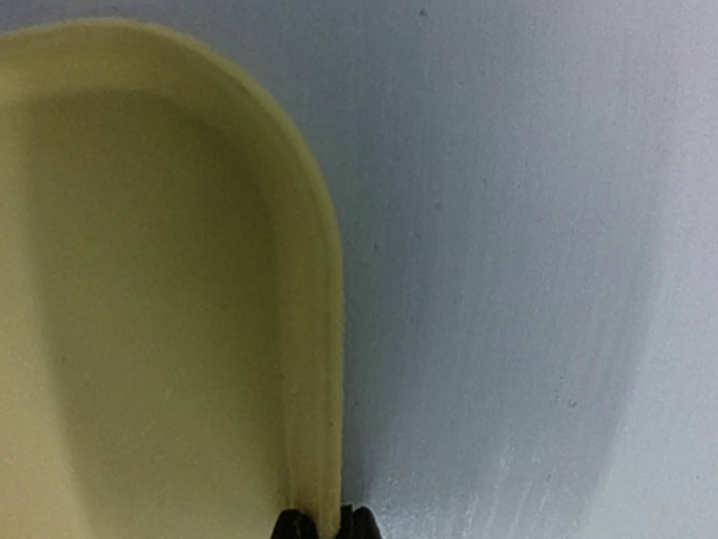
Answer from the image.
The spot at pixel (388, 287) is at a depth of 8.5 cm.
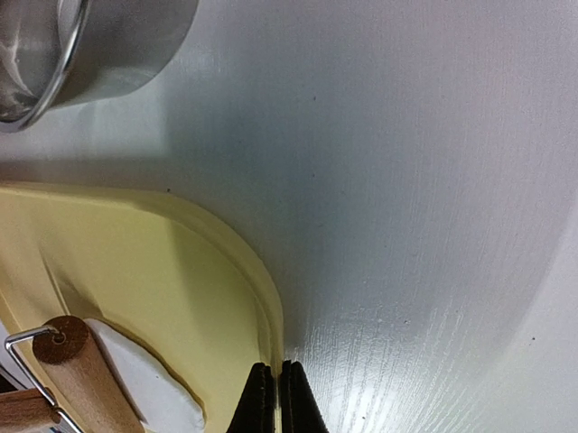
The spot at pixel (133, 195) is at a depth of 8.7 cm.
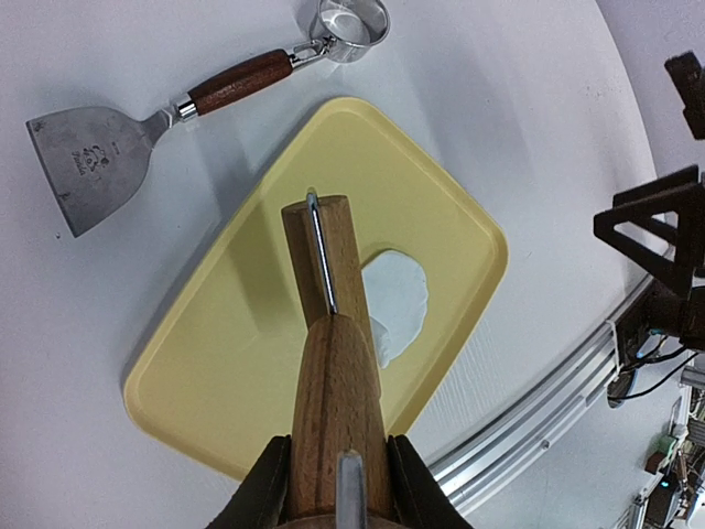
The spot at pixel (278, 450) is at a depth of 7.7 cm.
